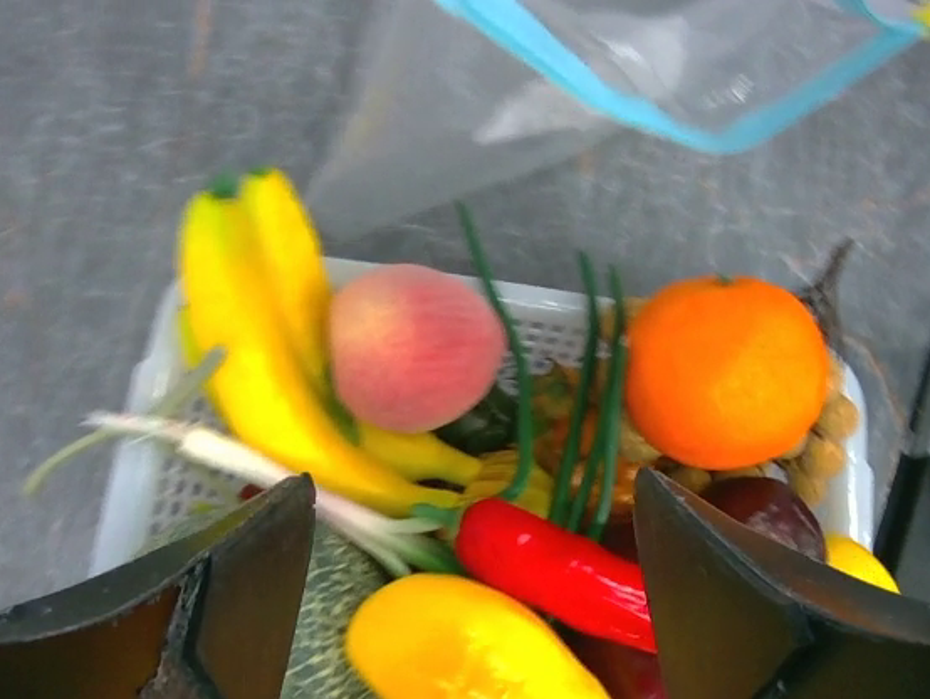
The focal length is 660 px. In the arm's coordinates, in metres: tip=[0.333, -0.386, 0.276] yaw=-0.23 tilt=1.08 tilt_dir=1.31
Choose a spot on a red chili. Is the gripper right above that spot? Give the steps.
Red chili: pixel (554, 570)
Going straight down, the gripper lands at: (458, 508)
Error right in the image ≈ 0.034 m
Error up in the image ≈ -0.022 m
Image right, in the arm's axes = (cos(yaw), sin(yaw)) = (cos(-0.23), sin(-0.23)) = (0.974, -0.228)
Image up, in the arm's axes = (-sin(yaw), cos(yaw)) = (0.228, 0.974)
Move = error right × image right + error up × image up = 0.034 × (0.974, -0.228) + (-0.022) × (0.228, 0.974) = (0.028, -0.029) m
Target = tip + move = (0.333, -0.386) + (0.028, -0.029) = (0.361, -0.415) m
Distance to move = √(0.028² + (-0.029)²) = 0.040 m
Lined up (within 0.02 m)? 0.040 ≥ 0.02, so no
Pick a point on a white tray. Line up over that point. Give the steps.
White tray: pixel (155, 486)
Going straight down, the gripper lands at: (458, 508)
Error right in the image ≈ -0.137 m
Error up in the image ≈ 0.012 m
Image right, in the arm's axes = (cos(yaw), sin(yaw)) = (cos(-0.23), sin(-0.23)) = (0.974, -0.228)
Image up, in the arm's axes = (-sin(yaw), cos(yaw)) = (0.228, 0.974)
Move = error right × image right + error up × image up = -0.137 × (0.974, -0.228) + 0.012 × (0.228, 0.974) = (-0.131, 0.043) m
Target = tip + move = (0.333, -0.386) + (-0.131, 0.043) = (0.202, -0.343) m
Distance to move = √((-0.131)² + 0.043²) = 0.138 m
Already lined up (within 0.02 m)? 0.138 ≥ 0.02, so no
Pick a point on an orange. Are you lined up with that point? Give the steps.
Orange: pixel (729, 352)
Going straight down, the gripper lands at: (458, 508)
Error right in the image ≈ 0.092 m
Error up in the image ≈ 0.051 m
Image right, in the arm's axes = (cos(yaw), sin(yaw)) = (cos(-0.23), sin(-0.23)) = (0.974, -0.228)
Image up, in the arm's axes = (-sin(yaw), cos(yaw)) = (0.228, 0.974)
Move = error right × image right + error up × image up = 0.092 × (0.974, -0.228) + 0.051 × (0.228, 0.974) = (0.101, 0.029) m
Target = tip + move = (0.333, -0.386) + (0.101, 0.029) = (0.434, -0.357) m
Distance to move = √(0.101² + 0.029²) = 0.105 m
Lined up (within 0.02 m)? 0.105 ≥ 0.02, so no
